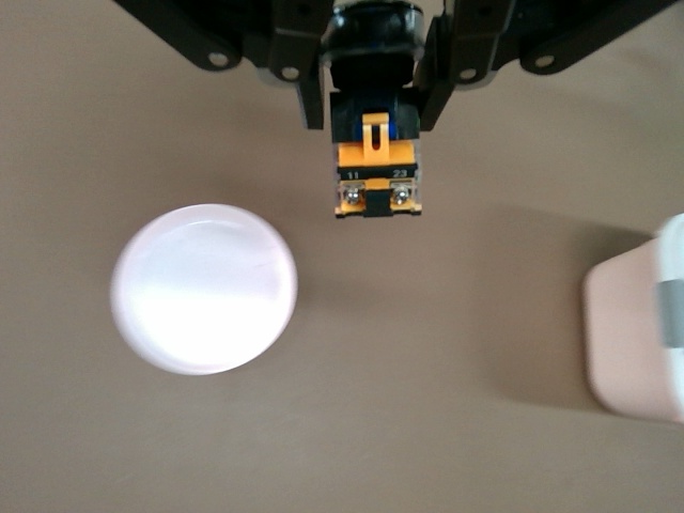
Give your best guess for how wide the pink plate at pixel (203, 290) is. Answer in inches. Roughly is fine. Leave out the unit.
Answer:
8
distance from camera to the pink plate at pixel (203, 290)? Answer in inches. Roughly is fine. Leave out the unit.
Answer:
18
